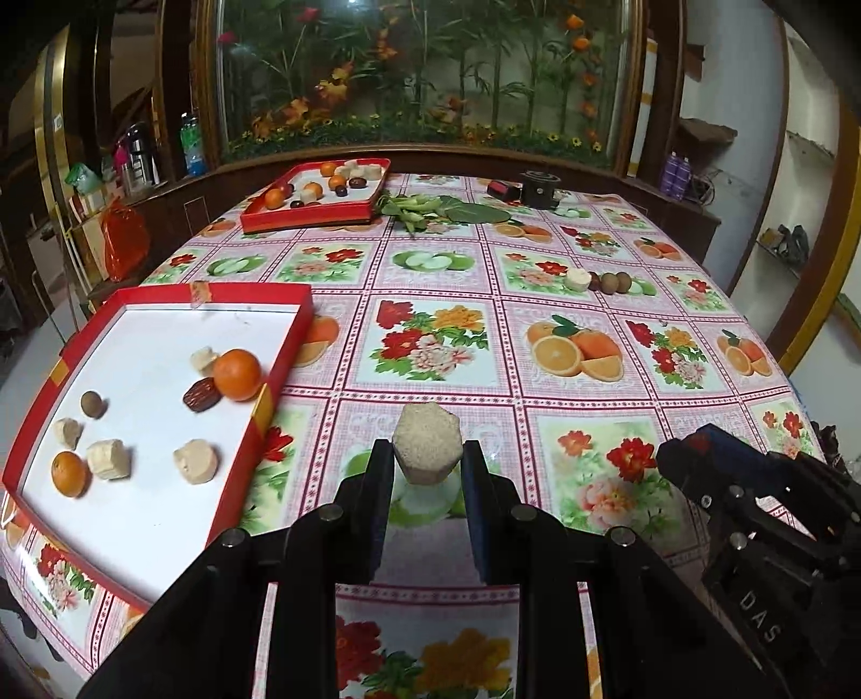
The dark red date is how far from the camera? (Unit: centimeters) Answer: 18.4 cm
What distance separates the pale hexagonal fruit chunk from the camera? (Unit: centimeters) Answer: 11.3 cm
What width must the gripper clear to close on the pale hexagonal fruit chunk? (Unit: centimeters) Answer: 2.5 cm
